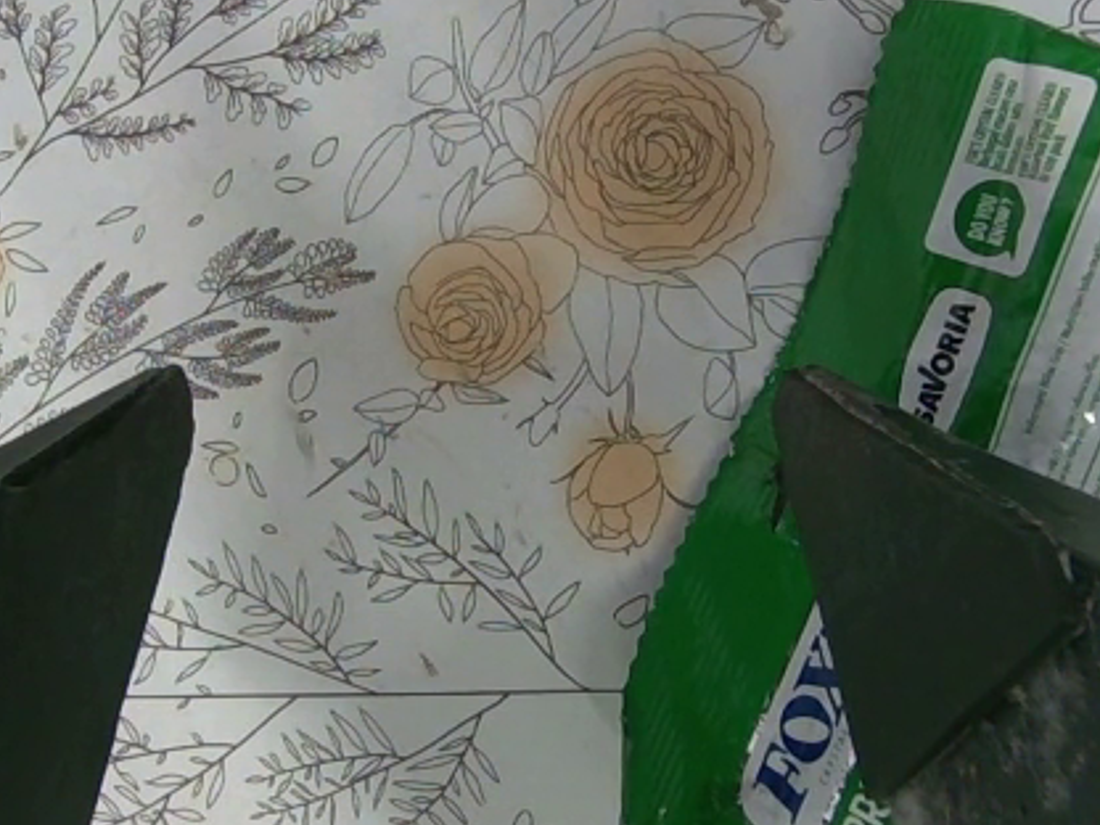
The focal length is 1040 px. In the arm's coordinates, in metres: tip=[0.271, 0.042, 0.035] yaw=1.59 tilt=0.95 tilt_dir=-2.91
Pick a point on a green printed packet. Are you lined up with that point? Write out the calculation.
Green printed packet: at (1074, 228)
Going straight down, the gripper lands at: (535, 381)
Gap right in the picture ≈ 0.079 m
Gap up in the picture ≈ 0.022 m
Picture right, in the arm's axes = (cos(yaw), sin(yaw)) = (cos(1.59), sin(1.59)) = (-0.019, 1.000)
Picture up, in the arm's axes = (-sin(yaw), cos(yaw)) = (-1.000, -0.019)
Move = gap right × picture right + gap up × picture up = 0.079 × (-0.019, 1.000) + 0.022 × (-1.000, -0.019) = (-0.024, 0.079) m
Target = tip + move = (0.271, 0.042) + (-0.024, 0.079) = (0.247, 0.121) m
Distance to move = √((-0.024)² + 0.079²) = 0.083 m
Lined up (within 0.02 m)? 0.083 ≥ 0.02, so no
